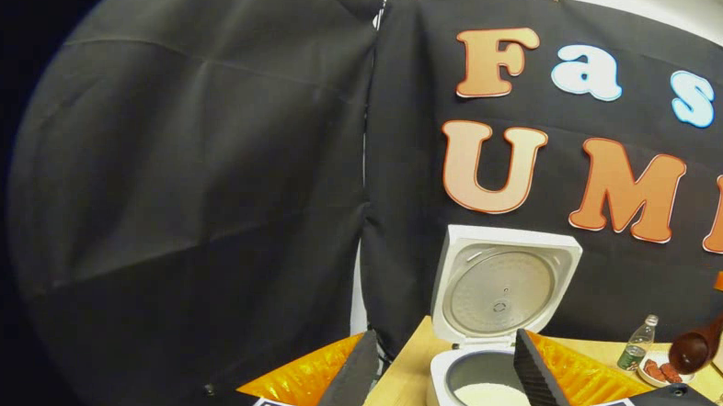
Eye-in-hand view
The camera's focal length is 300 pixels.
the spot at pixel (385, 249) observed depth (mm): 1083
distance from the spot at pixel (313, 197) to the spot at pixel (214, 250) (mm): 360
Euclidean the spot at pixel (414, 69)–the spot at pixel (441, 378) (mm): 1064
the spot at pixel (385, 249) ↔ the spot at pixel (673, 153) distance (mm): 1088
